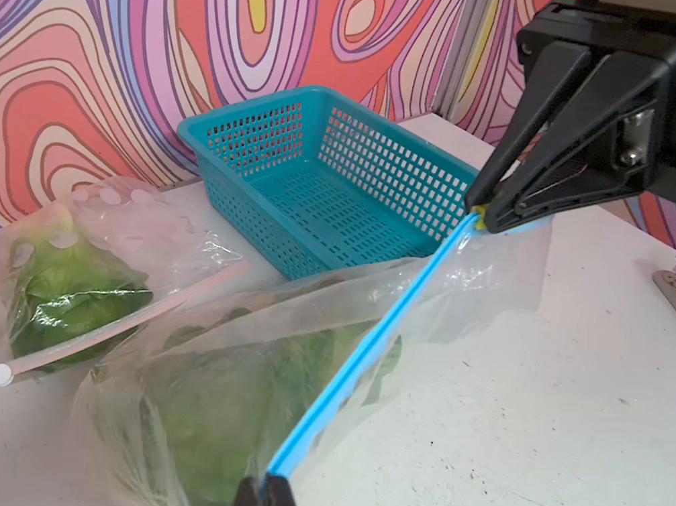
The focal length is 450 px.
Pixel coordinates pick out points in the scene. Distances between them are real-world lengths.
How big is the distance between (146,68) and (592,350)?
605 mm

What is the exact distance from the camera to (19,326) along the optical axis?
1.075ft

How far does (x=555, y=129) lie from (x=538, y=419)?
0.33m

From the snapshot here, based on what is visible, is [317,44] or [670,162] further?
[317,44]

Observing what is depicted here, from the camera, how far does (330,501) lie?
0.36 m

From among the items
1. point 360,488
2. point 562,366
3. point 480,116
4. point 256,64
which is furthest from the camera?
point 480,116

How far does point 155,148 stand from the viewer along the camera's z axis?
0.61 meters

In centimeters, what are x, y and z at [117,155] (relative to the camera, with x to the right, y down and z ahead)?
(-30.6, -12.6, 57.5)

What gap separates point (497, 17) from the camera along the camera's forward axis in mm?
875

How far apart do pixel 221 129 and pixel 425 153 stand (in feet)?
0.87

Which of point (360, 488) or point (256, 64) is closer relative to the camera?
point (360, 488)

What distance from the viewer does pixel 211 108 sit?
639 mm

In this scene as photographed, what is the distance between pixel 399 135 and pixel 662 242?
0.46 m

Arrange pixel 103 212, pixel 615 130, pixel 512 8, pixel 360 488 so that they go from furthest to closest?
1. pixel 512 8
2. pixel 103 212
3. pixel 360 488
4. pixel 615 130

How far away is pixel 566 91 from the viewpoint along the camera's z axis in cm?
22.8

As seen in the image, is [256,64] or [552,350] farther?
[256,64]

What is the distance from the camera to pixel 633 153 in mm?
232

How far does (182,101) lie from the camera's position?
60.2 centimetres

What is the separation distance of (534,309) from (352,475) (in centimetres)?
30.1

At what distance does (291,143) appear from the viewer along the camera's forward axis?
0.69 meters

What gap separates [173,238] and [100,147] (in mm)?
218

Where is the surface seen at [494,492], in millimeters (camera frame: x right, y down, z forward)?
(123, 185, 402)

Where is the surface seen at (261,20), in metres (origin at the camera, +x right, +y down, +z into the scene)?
(-0.112, -0.306, 0.621)
